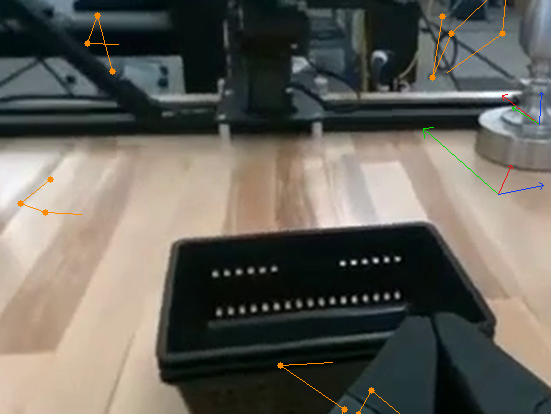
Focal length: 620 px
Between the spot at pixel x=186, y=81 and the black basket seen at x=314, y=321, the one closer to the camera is the black basket seen at x=314, y=321.
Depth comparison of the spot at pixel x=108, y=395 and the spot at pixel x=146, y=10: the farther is the spot at pixel x=146, y=10.
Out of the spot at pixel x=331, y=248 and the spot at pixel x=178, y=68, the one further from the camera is the spot at pixel x=178, y=68.
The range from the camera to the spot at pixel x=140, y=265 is 47.6 cm.
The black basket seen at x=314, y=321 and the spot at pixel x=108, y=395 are 12.6 cm apart.
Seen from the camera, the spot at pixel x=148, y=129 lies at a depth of 75.2 cm.
